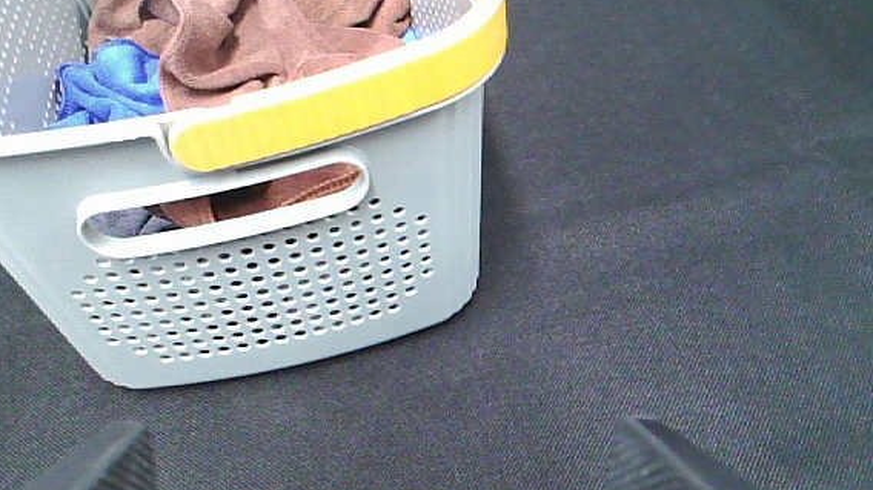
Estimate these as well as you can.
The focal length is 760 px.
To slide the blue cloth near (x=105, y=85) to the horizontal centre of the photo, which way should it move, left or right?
right

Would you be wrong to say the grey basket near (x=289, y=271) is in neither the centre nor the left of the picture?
yes

